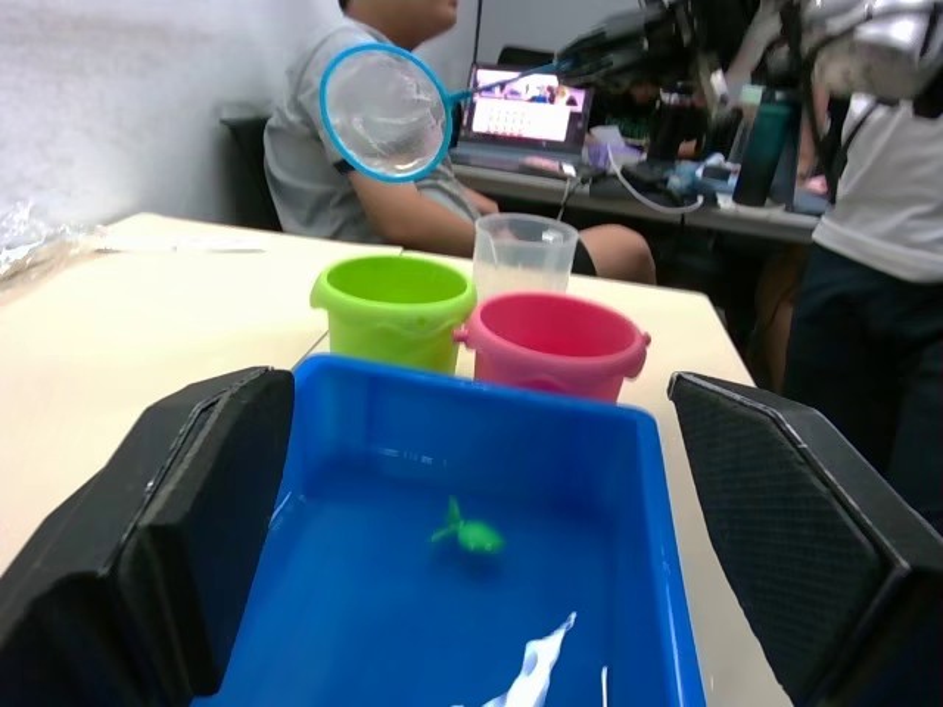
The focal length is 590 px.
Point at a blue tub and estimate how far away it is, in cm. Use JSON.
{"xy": [369, 614], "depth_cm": 25.6}
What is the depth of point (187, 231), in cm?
76.6
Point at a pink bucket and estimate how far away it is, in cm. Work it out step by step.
Location: (528, 357)
Opposite edges: (462, 328), (644, 358)
Apparent size = sqrt((644 - 462)**2 + (358 - 328)**2) = 184 px
Physical size ~ 11.2 cm
Distance from the camera = focal length * physical size / apparent size = 590 * 11.2 / 184 = 35.9 cm
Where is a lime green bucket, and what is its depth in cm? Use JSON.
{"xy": [394, 308], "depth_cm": 36.6}
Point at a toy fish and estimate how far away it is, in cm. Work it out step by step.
Location: (476, 536)
Opposite edges: (448, 522), (502, 546)
Apparent size = sqrt((502 - 448)**2 + (546 - 522)**2) = 59 px
Physical size ~ 3.1 cm
Distance from the camera = focal length * physical size / apparent size = 590 * 3.1 / 59 = 31.0 cm
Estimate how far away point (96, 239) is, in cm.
68.6
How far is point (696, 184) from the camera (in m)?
1.281
